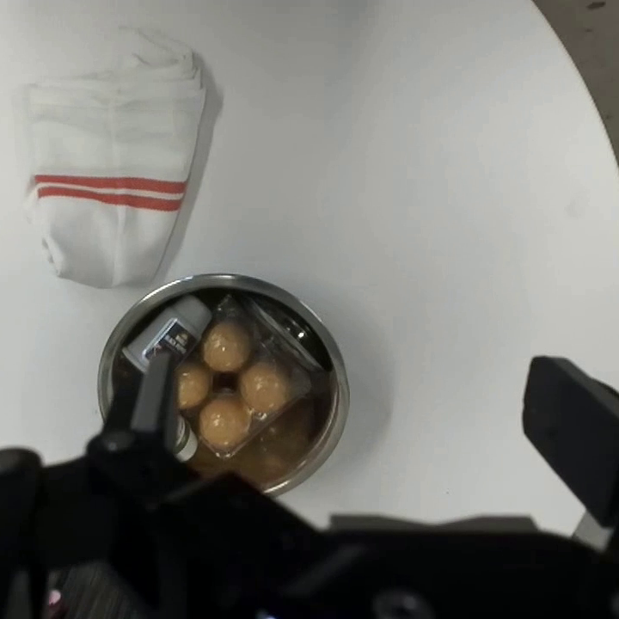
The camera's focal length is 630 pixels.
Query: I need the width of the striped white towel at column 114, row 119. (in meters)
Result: 0.141
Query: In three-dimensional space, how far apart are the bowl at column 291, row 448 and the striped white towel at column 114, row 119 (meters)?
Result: 0.314
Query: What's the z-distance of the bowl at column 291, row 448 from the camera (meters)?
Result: 0.529
